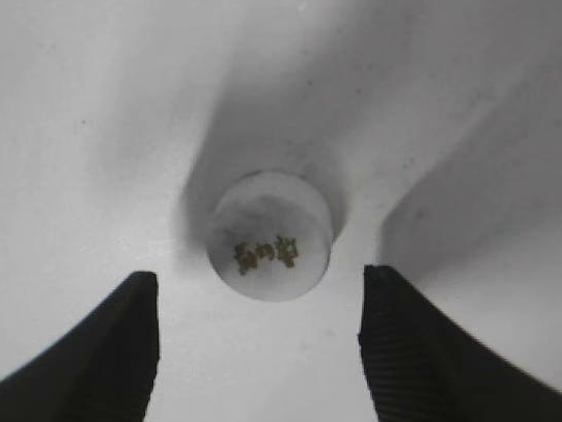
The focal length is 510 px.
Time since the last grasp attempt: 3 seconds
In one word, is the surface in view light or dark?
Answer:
Light
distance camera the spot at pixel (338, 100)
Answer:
101 millimetres.
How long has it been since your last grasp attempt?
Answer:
It has been 3 seconds since my last grasp attempt.
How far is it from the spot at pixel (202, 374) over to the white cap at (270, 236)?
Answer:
62 millimetres.
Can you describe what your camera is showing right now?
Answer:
A small round white object with brownish markings sits on a pale, plain surface. Two dark gripper fingers reach in from the bottom corners, and soft shadows fall across the surface. The view is slightly blurry and nearly colourless.
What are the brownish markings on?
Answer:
The round white object
